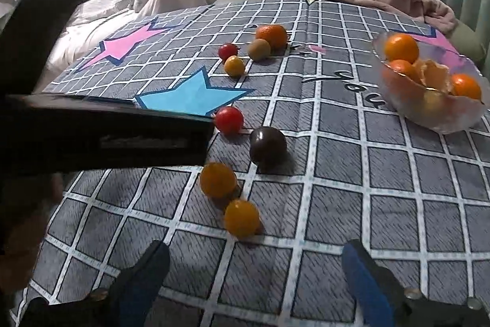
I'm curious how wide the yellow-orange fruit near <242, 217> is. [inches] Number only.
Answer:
0.8
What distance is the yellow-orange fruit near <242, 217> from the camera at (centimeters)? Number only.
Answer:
12.9
